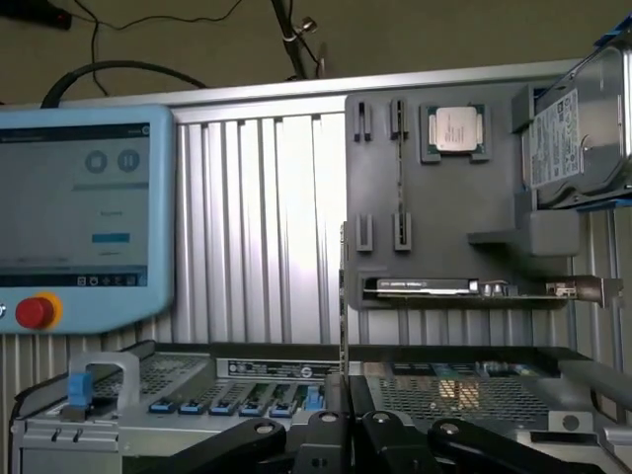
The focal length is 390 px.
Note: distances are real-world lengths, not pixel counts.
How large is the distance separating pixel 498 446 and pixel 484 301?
315mm

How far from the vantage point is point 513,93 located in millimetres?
374

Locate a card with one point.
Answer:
[425, 286]

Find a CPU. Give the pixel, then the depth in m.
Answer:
(454,129), 0.365 m

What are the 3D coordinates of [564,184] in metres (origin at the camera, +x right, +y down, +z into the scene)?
(0.191, -0.044, 0.295)

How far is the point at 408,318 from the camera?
0.388 m

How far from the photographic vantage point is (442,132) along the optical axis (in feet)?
1.202

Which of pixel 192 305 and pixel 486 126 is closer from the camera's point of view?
pixel 486 126

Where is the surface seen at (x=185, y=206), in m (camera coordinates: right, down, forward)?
(-0.137, -0.037, 0.409)

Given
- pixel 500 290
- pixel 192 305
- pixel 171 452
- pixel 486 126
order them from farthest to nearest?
pixel 192 305
pixel 486 126
pixel 500 290
pixel 171 452

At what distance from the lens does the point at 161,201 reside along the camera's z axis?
0.381 metres

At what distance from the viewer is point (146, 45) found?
4.337 feet

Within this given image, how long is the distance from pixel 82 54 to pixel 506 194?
1.519 metres

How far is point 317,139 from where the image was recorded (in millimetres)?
403

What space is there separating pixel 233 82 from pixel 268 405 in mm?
1222

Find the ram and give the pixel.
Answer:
(343,297)

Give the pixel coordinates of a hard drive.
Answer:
(578, 129)

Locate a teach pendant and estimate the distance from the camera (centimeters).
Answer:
[80, 218], 39.0 centimeters

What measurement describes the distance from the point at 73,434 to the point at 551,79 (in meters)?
0.496

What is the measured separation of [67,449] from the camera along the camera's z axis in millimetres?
241

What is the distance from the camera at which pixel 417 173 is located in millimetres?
381

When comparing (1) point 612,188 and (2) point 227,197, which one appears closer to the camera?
(1) point 612,188
